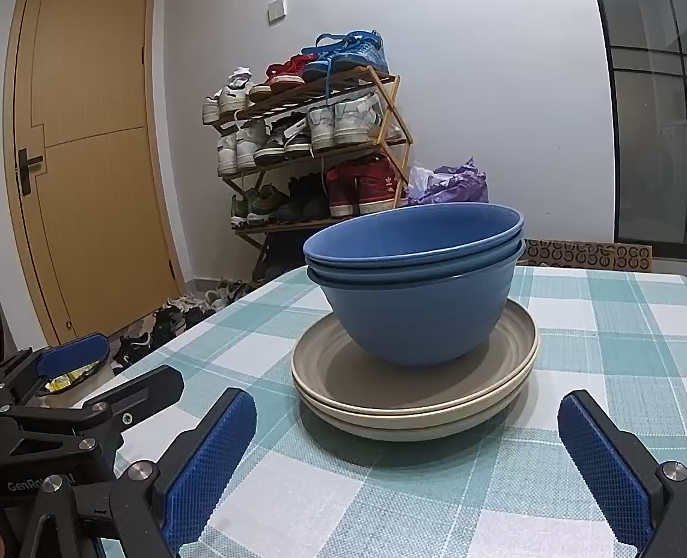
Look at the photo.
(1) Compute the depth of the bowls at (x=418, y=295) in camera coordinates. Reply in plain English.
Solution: The z-distance from the camera to the bowls at (x=418, y=295) is 21.0 centimetres.
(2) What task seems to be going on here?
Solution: Probably stacking or unstacking dishes.
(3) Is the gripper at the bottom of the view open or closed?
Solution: It is open.
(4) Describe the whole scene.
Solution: Blue bowls are stacked on top of beige plates on a table with a teal and white checked cloth. Black gripper fingers with blue pads reach in from the bottom of the view. Behind the table are a wooden shoe rack full of shoes, a purple bag, a light wooden door and more shoes on the floor.
